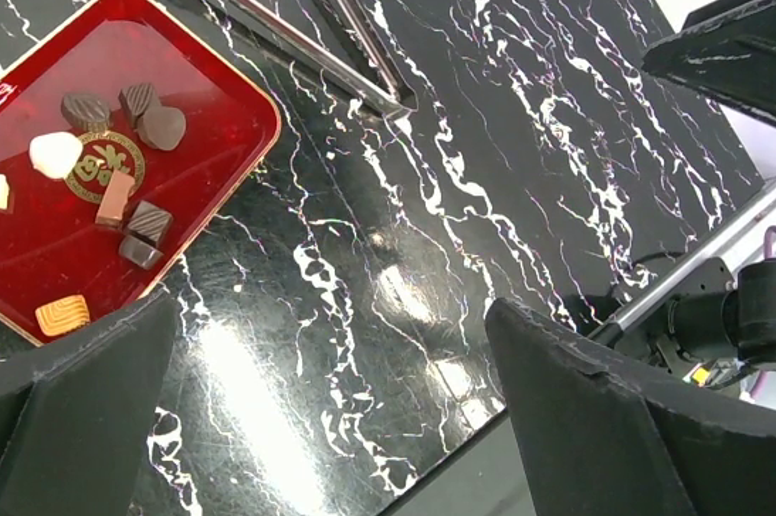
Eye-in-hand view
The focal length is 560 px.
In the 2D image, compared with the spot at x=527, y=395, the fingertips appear higher.
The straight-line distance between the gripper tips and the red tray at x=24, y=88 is 34.3 cm.
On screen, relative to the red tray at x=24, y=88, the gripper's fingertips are lower.
